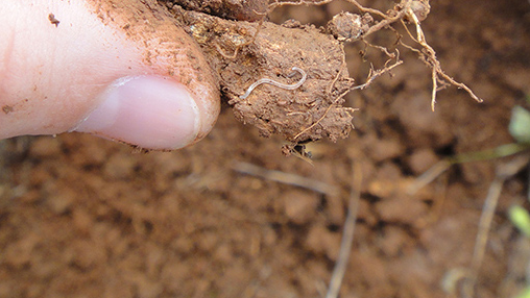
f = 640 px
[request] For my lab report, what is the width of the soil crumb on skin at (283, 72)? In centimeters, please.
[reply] 1.4
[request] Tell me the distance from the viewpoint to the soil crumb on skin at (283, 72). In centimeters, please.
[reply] 7.9
